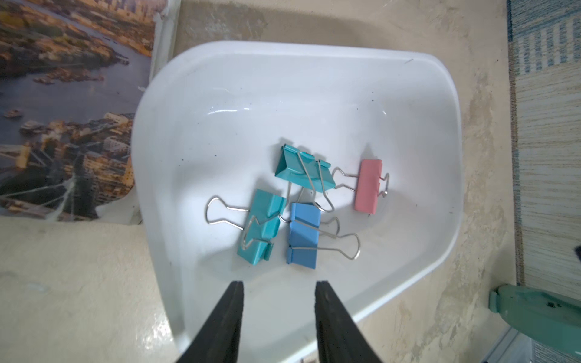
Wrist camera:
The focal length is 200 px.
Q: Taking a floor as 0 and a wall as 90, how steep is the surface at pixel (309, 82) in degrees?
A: 84
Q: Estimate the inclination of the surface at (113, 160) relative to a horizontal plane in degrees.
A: 3
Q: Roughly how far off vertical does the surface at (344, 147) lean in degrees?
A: 89
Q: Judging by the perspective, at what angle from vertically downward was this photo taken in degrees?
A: 29
